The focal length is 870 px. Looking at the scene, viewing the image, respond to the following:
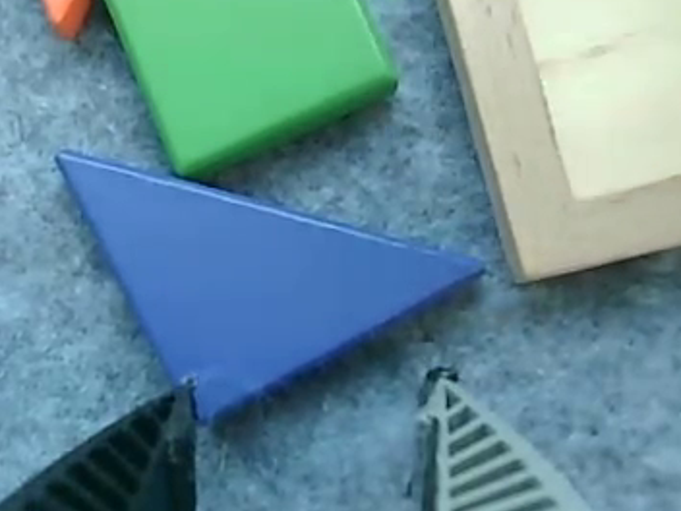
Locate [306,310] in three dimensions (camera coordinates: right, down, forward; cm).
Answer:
(-0.5, 0.8, 12.3)

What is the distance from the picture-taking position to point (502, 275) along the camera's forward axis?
13.3cm

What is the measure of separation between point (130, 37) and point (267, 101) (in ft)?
0.07

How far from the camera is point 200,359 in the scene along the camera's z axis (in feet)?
0.40

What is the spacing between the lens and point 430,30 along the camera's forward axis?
136 millimetres

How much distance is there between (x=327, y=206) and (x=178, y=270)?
2.5 centimetres

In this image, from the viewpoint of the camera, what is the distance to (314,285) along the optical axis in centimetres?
12.3

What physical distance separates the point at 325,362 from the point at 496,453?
3.2cm

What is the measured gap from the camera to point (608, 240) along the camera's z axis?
12.5 centimetres

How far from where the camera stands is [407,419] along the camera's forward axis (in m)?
0.13

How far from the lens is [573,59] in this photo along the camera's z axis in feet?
0.44

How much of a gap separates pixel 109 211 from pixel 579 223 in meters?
0.07

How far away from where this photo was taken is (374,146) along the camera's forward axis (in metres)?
0.13

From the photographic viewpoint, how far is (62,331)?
13.0 centimetres

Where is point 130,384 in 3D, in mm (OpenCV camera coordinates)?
(-32, 20, 130)

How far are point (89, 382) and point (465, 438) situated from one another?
57 mm

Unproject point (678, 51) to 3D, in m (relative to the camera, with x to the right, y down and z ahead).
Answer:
(0.048, -0.029, 0.134)
